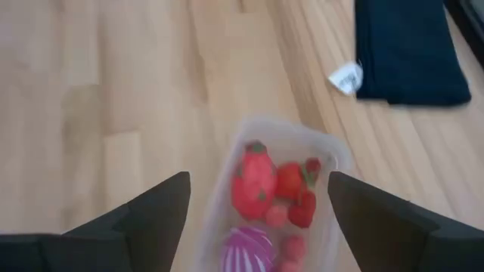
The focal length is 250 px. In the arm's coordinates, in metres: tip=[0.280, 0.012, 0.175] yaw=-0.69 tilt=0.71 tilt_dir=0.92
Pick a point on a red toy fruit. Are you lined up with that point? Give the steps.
Red toy fruit: at (254, 177)
Where the gripper would land if lowered vertically: (255, 205)
Gap right in the picture ≈ -0.001 m
Gap up in the picture ≈ 0.026 m
Picture right, in the arm's axes = (cos(yaw), sin(yaw)) = (cos(-0.69), sin(-0.69)) = (0.771, -0.637)
Picture up, in the arm's axes = (-sin(yaw), cos(yaw)) = (0.637, 0.771)
Move = gap right × picture right + gap up × picture up = -0.001 × (0.771, -0.637) + 0.026 × (0.637, 0.771) = (0.016, 0.021) m
Target = tip + move = (0.280, 0.012) + (0.016, 0.021) = (0.296, 0.033) m
Distance to move = √(0.016² + 0.021²) = 0.026 m
Lined up (within 0.02 m)? 0.026 ≥ 0.02, so no
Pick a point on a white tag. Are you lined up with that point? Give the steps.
White tag: at (346, 78)
Where the gripper would land if lowered vertically: (255, 205)
Gap right in the picture ≈ 0.126 m
Gap up in the picture ≈ 0.169 m
Picture right, in the arm's axes = (cos(yaw), sin(yaw)) = (cos(-0.69), sin(-0.69)) = (0.771, -0.637)
Picture up, in the arm's axes = (-sin(yaw), cos(yaw)) = (0.637, 0.771)
Move = gap right × picture right + gap up × picture up = 0.126 × (0.771, -0.637) + 0.169 × (0.637, 0.771) = (0.205, 0.050) m
Target = tip + move = (0.280, 0.012) + (0.205, 0.050) = (0.485, 0.062) m
Distance to move = √(0.205² + 0.050²) = 0.211 m
Lined up (within 0.02 m)? 0.211 ≥ 0.02, so no
